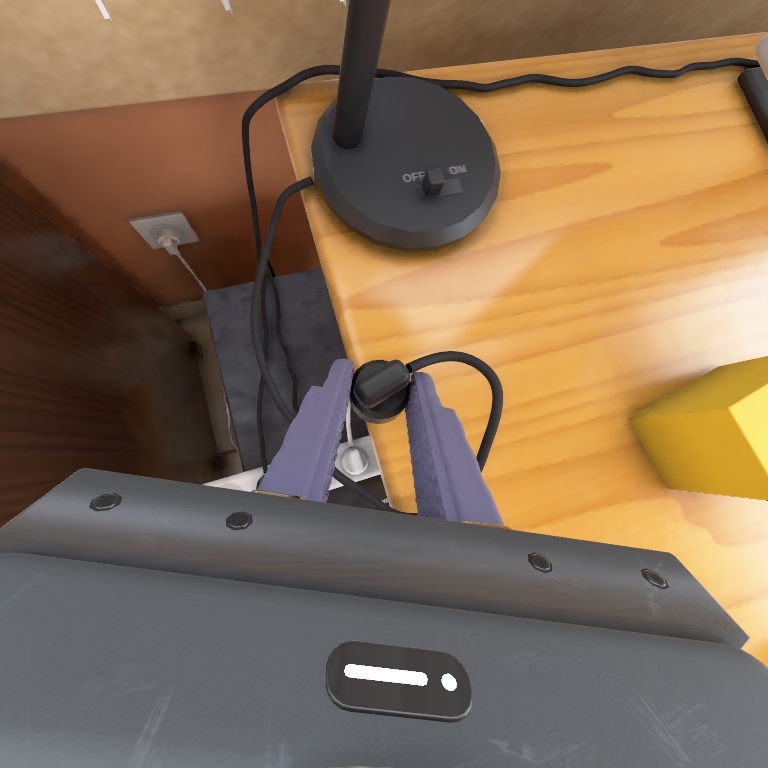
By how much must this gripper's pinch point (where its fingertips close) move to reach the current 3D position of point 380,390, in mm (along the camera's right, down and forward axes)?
(0, 2, -26)

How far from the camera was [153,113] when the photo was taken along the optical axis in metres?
0.452

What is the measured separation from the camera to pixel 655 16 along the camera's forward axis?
0.504 meters

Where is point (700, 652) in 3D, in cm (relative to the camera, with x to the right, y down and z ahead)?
(5.1, 4.3, 5.9)

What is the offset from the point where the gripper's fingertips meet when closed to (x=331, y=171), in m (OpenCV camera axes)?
(-0.036, -0.154, 0.056)

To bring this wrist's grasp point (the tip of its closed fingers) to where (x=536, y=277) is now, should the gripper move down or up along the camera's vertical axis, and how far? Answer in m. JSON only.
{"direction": "up", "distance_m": 0.087}

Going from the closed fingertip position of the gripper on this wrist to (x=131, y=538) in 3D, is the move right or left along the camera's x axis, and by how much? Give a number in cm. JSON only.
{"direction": "left", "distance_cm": 4.0}

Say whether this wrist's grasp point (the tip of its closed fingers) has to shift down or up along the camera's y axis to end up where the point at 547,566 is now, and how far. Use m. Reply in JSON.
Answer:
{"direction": "down", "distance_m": 0.035}

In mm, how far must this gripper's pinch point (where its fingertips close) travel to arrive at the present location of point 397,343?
71

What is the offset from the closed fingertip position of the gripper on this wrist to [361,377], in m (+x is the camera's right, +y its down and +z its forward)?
(-0.010, -0.004, -0.010)

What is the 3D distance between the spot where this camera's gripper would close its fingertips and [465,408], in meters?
0.089

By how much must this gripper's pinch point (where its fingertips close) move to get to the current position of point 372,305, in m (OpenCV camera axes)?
(-0.006, -0.059, 0.065)

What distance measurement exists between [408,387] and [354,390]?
32 millimetres

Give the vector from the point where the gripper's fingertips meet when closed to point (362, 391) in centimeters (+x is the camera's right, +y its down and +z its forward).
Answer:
(-0.9, 0.3, -2.7)

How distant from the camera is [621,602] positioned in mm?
66

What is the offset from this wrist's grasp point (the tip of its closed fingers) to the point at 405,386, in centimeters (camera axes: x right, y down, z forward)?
(1.4, 0.1, -1.3)

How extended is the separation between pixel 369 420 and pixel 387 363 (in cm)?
3.5

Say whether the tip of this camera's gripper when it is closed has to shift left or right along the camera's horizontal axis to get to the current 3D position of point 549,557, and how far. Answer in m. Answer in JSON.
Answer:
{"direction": "right", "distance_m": 0.035}

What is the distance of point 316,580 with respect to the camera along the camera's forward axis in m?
0.060

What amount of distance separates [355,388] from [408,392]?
0.032 m
